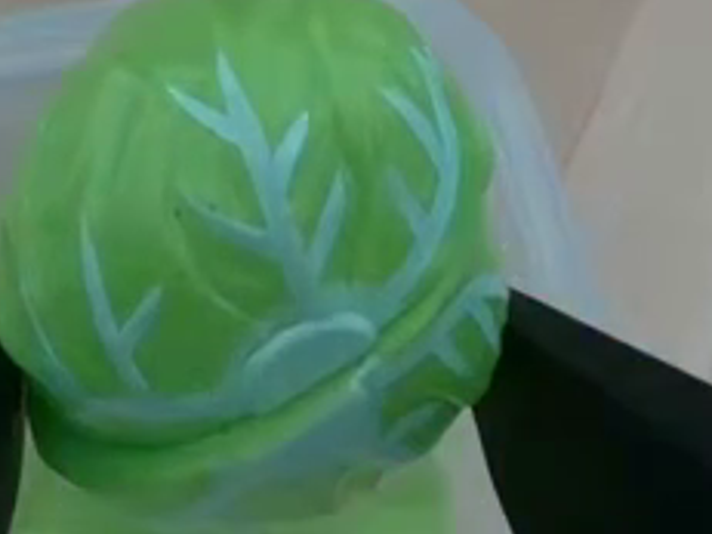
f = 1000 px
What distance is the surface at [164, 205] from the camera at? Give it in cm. 8 cm
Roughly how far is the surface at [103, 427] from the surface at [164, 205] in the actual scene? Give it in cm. 2 cm
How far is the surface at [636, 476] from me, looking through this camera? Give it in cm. 8 cm
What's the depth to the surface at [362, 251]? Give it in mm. 83 mm
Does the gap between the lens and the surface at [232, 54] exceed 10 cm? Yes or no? no
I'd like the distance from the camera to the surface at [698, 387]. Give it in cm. 9 cm
